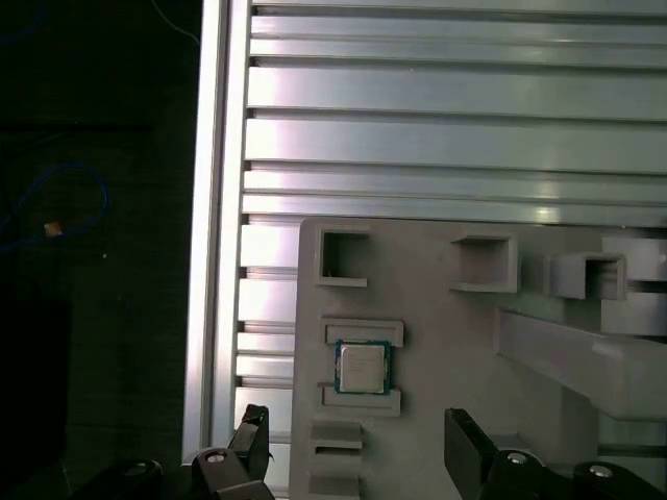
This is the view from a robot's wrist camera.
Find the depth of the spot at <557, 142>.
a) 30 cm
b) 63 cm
a)
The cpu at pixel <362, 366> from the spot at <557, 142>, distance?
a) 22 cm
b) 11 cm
a)
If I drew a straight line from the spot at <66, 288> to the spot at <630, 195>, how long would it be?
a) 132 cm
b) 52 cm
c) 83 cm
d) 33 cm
a)
